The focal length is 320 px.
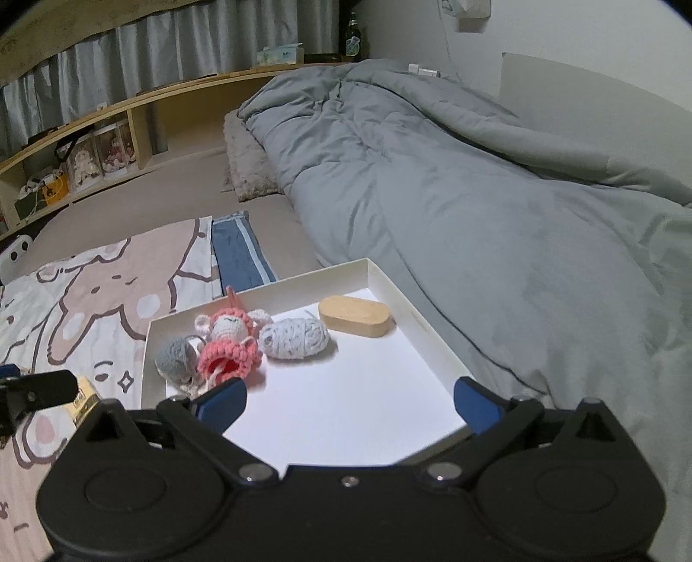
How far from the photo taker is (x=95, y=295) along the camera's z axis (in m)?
0.459

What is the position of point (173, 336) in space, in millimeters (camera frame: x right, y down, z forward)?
(-239, 47, 377)

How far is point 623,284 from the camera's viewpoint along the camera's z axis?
0.251 m

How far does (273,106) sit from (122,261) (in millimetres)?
530

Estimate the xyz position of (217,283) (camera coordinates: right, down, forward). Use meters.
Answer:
(-0.213, -0.026, 0.471)

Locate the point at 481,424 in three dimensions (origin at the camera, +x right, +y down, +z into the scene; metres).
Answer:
(0.045, 0.044, 0.101)

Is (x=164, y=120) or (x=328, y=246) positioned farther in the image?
(x=164, y=120)

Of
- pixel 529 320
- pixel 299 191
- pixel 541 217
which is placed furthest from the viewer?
pixel 299 191

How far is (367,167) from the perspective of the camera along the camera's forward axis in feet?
1.856

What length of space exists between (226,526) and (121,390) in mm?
409

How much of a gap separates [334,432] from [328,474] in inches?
10.31

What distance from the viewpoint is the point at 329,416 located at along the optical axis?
313mm

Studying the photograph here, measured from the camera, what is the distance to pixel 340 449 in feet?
0.933

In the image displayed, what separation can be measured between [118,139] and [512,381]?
1.370 m

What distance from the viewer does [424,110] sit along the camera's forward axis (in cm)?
64.1

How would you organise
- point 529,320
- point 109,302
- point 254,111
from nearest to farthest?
1. point 529,320
2. point 109,302
3. point 254,111

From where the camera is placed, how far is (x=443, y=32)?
759 millimetres

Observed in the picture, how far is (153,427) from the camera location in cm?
7.3

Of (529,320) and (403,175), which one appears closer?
(529,320)

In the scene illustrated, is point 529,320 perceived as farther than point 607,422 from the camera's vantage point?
Yes

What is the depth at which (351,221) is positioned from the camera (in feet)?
1.615

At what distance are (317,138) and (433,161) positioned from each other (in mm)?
297

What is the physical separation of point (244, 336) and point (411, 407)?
0.203 metres
